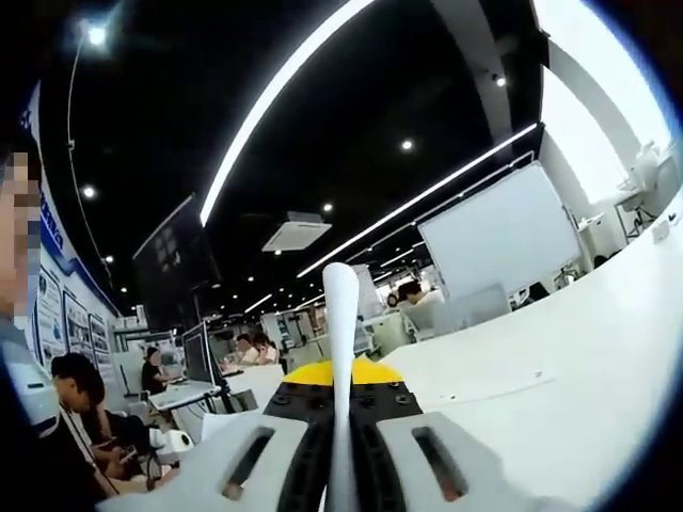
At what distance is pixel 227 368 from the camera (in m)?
2.366

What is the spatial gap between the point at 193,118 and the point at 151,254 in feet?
5.464

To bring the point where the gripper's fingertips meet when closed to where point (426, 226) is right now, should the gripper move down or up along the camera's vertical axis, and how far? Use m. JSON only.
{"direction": "up", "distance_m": 0.248}

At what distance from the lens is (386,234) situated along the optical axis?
5712 mm

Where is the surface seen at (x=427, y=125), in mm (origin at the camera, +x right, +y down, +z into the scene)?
(1214, -1910, 2627)

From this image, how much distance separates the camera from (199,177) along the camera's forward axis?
7.191 feet

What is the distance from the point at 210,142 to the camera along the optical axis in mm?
1877

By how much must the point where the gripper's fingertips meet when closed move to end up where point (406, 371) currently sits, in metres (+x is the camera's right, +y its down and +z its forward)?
(0.214, 0.342, 0.572)

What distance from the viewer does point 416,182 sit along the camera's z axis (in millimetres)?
4021

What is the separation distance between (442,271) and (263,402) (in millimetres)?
1875

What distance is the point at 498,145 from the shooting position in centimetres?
294.9

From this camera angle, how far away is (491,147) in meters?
3.212

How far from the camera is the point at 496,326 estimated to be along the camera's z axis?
68.2 cm

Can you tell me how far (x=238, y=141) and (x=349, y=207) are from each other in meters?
2.804

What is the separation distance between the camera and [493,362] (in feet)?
1.449

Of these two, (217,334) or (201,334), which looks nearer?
(201,334)

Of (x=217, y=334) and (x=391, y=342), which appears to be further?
(x=217, y=334)

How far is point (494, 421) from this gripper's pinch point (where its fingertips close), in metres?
0.333

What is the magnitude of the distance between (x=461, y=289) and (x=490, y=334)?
51.2 centimetres

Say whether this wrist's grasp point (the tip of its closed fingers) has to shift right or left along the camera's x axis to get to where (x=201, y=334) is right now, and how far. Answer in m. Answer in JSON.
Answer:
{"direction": "left", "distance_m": 0.539}

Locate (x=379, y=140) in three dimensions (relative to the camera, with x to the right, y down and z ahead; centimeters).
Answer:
(51.3, -164.4, 276.7)

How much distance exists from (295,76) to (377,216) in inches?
149.37

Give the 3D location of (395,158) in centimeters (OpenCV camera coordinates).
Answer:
(83.7, -159.0, 322.3)

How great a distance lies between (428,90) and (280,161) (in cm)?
210.5

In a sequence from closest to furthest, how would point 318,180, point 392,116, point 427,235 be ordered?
point 427,235 → point 392,116 → point 318,180

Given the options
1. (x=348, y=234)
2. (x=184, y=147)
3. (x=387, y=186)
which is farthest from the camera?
(x=348, y=234)

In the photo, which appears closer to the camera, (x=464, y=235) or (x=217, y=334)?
(x=464, y=235)
